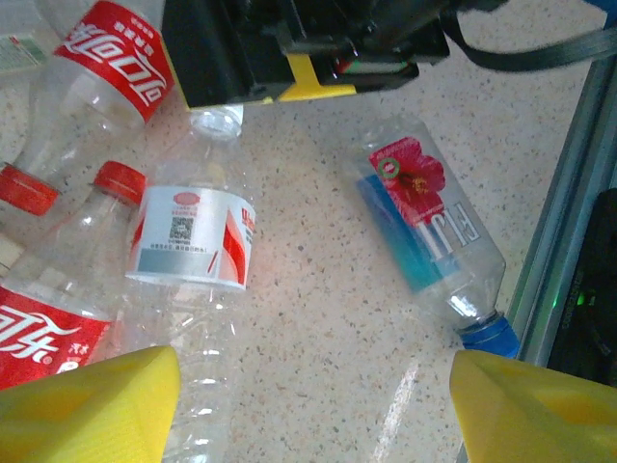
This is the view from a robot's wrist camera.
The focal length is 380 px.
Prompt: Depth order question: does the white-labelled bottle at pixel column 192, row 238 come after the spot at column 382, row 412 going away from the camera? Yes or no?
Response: no

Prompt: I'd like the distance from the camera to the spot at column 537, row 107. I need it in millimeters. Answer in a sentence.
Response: Looking through the camera, the spot at column 537, row 107 is about 315 mm away.

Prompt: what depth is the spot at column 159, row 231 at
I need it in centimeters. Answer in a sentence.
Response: The spot at column 159, row 231 has a depth from the camera of 19.1 cm.

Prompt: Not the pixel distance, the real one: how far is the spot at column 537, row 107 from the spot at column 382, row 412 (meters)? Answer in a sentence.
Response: A string stretched from the spot at column 537, row 107 to the spot at column 382, row 412 would measure 0.276 m.

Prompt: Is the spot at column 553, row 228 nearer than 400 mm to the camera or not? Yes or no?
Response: yes

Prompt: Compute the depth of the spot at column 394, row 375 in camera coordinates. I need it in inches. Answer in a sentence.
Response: The spot at column 394, row 375 sits 9.7 in from the camera.

